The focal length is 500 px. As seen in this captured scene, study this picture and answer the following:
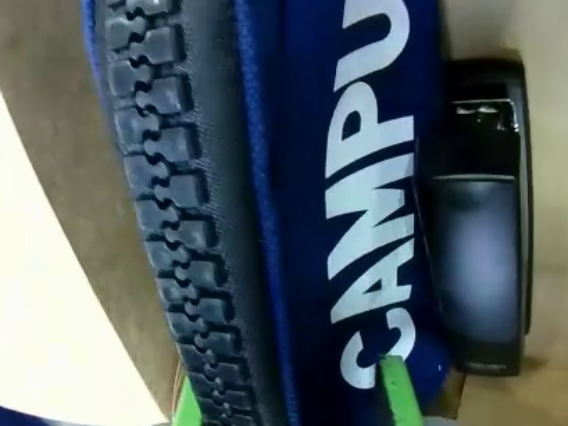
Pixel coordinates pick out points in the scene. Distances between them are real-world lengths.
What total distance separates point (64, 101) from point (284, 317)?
3.69 inches

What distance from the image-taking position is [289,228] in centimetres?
9.3

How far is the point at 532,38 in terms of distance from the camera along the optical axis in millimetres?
136

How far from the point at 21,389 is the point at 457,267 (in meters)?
0.207

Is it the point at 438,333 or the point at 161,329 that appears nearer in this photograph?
the point at 438,333

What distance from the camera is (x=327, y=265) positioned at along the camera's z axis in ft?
0.349

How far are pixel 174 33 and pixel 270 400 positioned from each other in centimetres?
7.3

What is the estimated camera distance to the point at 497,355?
0.537 ft

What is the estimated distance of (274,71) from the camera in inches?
3.18

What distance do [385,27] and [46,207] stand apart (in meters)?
0.106

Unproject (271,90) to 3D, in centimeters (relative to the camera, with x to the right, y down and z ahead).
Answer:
(-0.2, -2.0, 8.0)

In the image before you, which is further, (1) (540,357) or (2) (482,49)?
(1) (540,357)

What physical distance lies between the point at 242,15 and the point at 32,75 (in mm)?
83

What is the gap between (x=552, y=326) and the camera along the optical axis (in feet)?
0.657

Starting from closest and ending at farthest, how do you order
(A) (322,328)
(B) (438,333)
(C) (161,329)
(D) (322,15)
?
(D) (322,15) < (A) (322,328) < (B) (438,333) < (C) (161,329)

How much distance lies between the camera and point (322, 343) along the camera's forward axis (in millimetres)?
111

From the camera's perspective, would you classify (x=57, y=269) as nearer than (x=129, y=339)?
Yes

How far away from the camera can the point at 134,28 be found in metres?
0.068

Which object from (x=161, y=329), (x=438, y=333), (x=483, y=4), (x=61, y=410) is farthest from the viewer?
(x=61, y=410)

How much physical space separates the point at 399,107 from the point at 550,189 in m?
0.082

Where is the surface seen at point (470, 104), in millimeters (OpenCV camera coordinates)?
(57, -34, 146)

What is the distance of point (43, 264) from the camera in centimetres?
15.6

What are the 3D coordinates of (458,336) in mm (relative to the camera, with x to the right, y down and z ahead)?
(60, 41, 161)
